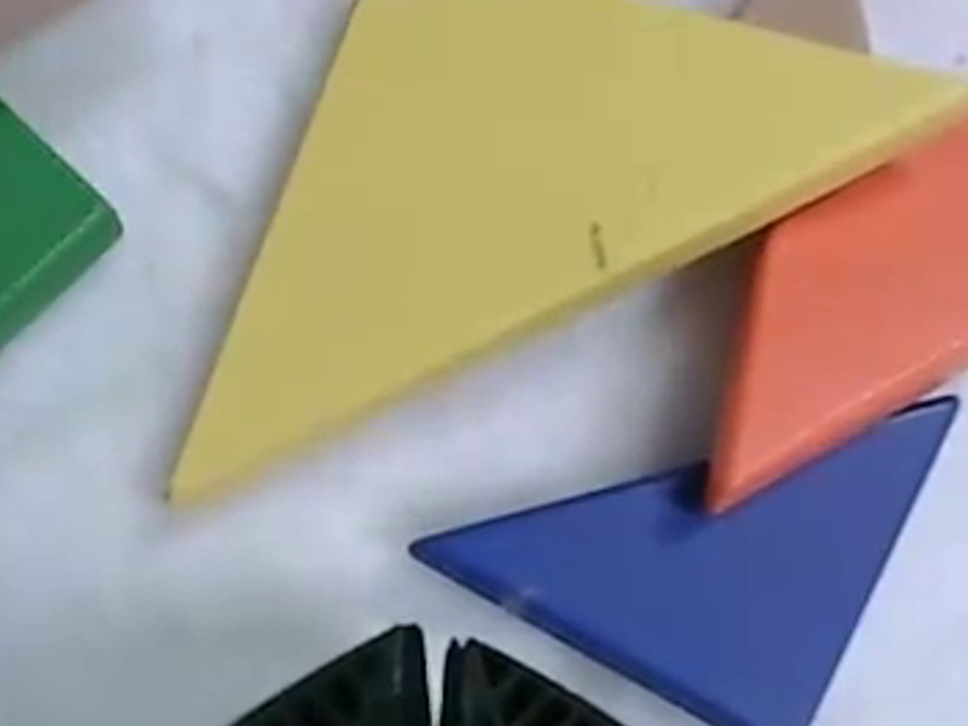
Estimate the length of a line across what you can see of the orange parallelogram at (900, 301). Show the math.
Actual span ≈ 2.4 cm
Opposite edges: (838, 194), (945, 380)
Apparent span = √((945 − 838)² + (380 − 194)²) = 215 px
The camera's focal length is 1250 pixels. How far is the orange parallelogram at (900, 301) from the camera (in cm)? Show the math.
Distance from the camera = focal length × actual span ÷ apparent span = 1250 × 2.4 ÷ 215 = 14.0 cm
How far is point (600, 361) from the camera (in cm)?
15.1
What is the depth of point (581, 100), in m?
0.140
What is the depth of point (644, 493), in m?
0.140
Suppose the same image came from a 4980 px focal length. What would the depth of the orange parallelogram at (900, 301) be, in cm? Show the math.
Distance from the camera = focal length × actual span ÷ apparent span = 4980 × 2.4 ÷ 215 = 55.6 cm
